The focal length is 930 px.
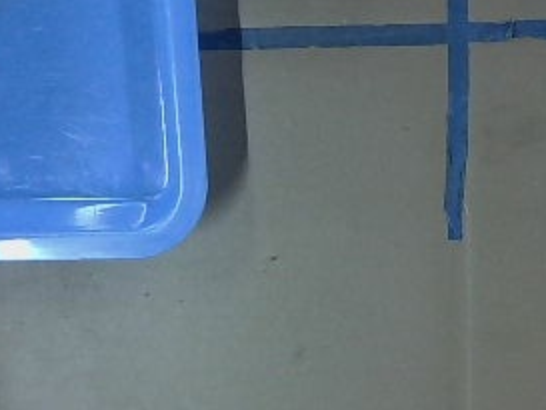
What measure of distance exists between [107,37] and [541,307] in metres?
0.250

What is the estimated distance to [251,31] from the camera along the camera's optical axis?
449 millimetres

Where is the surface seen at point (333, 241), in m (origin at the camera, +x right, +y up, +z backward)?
(0.030, -0.018, -0.465)

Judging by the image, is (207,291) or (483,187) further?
(207,291)

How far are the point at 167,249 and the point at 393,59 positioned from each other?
0.457 feet

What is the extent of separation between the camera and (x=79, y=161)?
47.4cm

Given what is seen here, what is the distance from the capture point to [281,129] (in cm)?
45.7

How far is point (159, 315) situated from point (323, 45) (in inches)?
6.32

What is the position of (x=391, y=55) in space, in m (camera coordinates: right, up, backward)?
(0.056, 0.072, -0.442)

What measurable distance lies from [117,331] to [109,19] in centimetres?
15.6

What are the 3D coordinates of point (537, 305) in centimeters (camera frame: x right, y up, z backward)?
(13.3, -5.1, -45.7)

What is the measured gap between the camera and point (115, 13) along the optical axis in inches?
17.98

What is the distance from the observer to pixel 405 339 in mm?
471

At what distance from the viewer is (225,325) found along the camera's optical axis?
0.482m

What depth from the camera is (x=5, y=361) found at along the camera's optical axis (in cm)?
50.2

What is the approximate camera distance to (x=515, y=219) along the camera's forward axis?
0.450 meters

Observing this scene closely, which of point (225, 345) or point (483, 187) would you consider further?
point (225, 345)

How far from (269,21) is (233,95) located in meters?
0.039

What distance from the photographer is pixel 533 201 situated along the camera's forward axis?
0.447 m

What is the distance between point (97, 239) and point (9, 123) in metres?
0.076
